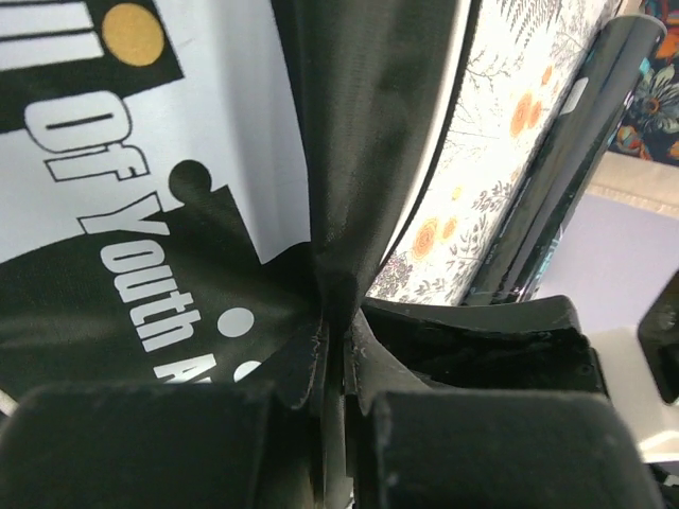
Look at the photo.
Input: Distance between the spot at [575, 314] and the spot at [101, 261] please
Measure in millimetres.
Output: 187
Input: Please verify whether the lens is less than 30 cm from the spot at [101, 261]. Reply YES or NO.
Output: YES.
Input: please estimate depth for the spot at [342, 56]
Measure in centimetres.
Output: 13.6
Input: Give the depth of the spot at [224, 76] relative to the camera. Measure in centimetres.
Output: 12.3
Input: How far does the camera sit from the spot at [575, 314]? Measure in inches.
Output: 7.1
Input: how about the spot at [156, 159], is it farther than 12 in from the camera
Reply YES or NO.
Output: NO.
